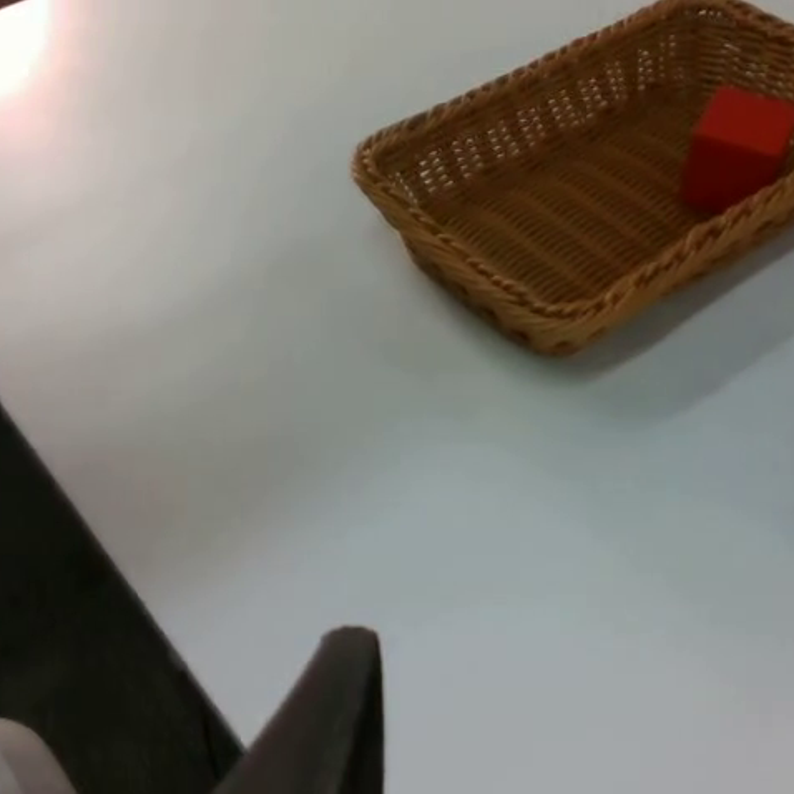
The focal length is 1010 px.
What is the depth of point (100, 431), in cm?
53.1
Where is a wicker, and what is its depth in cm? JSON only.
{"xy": [529, 191], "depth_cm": 63.1}
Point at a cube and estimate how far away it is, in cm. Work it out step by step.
Location: (743, 137)
Opposite edges: (692, 138), (781, 168)
Size in the image = √((781 − 692)² + (168 − 138)²) = 94 px
Real size ≈ 5.1 cm
Depth = focal length × real size ÷ size in the image = 1010 × 5.1 ÷ 94 = 54.8 cm
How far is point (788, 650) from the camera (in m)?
0.425
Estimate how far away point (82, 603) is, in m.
1.384
